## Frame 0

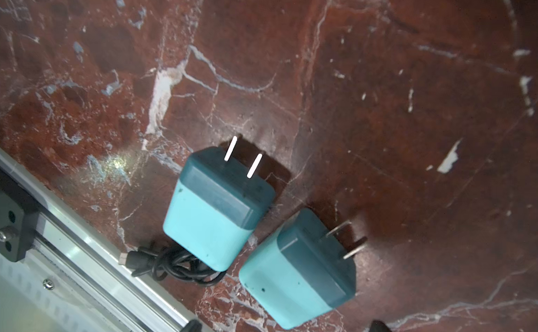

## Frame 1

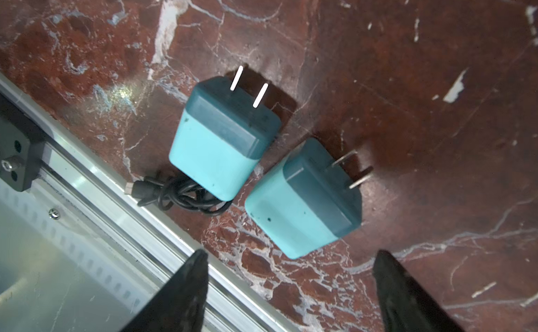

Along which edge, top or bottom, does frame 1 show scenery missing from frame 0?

bottom

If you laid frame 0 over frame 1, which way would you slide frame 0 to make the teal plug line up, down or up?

up

